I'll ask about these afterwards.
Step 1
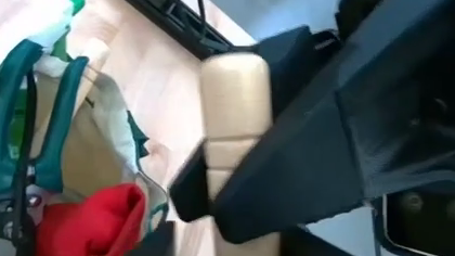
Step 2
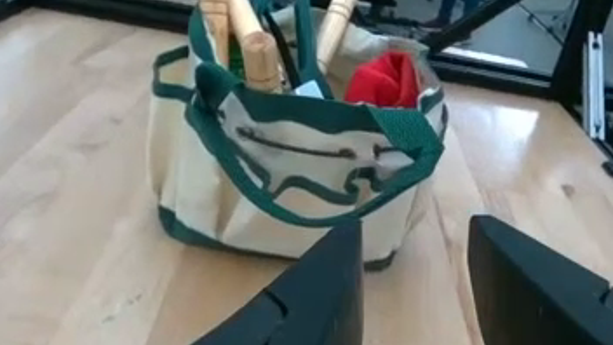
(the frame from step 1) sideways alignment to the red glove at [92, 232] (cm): left by 6.8
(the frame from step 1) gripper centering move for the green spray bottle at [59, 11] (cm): left by 9.4, up by 7.5
